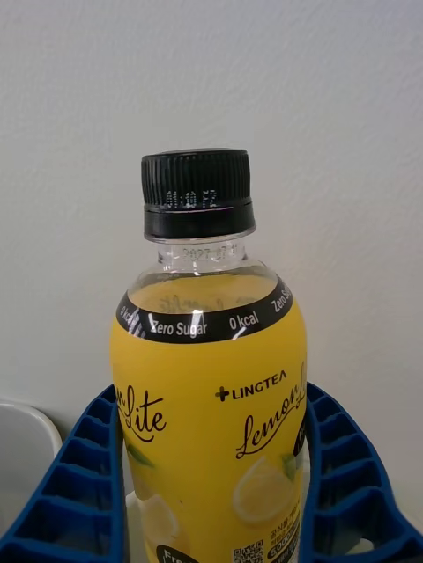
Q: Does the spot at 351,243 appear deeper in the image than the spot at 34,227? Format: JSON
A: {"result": false}
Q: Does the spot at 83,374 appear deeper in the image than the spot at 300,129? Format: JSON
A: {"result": true}
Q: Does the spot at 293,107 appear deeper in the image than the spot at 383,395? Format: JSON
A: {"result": false}
